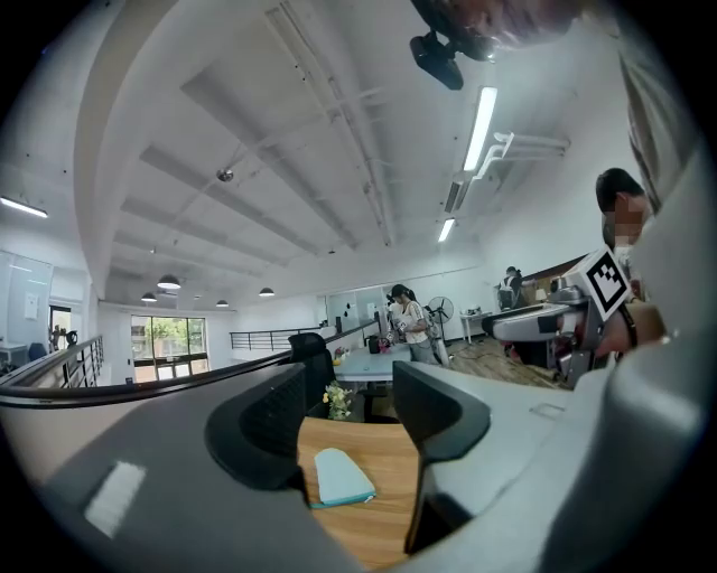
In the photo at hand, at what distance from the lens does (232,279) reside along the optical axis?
6.084m

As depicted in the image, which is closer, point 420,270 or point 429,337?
point 429,337

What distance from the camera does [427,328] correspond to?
1.815 m

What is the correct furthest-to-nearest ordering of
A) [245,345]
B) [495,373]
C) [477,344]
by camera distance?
[245,345]
[477,344]
[495,373]

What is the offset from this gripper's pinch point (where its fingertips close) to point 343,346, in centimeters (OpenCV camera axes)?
(-12.7, 74.7, 191.8)

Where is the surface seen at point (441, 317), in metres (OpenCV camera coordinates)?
(2.667, 1.042, 4.650)

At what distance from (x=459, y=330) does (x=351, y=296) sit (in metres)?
3.837

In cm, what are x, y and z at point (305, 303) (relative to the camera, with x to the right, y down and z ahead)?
(-177.0, 79.1, 610.4)

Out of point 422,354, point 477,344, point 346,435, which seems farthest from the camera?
point 477,344

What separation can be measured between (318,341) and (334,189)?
2.986 m

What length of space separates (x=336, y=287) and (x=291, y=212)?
9.960 feet

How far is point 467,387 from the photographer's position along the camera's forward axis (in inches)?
1.97

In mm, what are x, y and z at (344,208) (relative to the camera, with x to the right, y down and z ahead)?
(-198, -1752, 3786)

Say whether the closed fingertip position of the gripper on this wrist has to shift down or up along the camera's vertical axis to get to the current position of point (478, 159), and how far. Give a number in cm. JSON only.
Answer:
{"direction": "up", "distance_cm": 169.5}

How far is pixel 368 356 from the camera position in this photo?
73.62 inches

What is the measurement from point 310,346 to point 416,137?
9.723ft

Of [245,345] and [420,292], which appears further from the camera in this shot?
[245,345]

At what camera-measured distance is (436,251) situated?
5.153 meters

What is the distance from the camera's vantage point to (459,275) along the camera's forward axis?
476.1 cm

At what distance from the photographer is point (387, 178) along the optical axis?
9.208 feet

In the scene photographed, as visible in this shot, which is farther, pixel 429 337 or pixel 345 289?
pixel 345 289

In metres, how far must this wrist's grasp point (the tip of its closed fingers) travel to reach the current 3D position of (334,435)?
0.725

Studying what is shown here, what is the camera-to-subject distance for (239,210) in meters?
3.045

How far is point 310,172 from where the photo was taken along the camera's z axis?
2.615 meters

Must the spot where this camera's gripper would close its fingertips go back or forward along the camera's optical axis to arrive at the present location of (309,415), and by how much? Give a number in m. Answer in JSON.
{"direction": "forward", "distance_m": 0.735}

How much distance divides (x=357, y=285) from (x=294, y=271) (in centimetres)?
261.0

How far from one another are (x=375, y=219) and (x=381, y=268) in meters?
2.046
